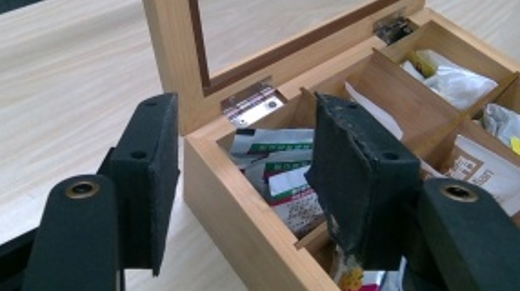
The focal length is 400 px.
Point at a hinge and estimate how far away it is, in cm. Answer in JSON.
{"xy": [255, 102], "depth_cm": 23.3}
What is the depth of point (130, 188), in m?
0.075
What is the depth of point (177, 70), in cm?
19.6
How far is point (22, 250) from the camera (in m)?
0.066
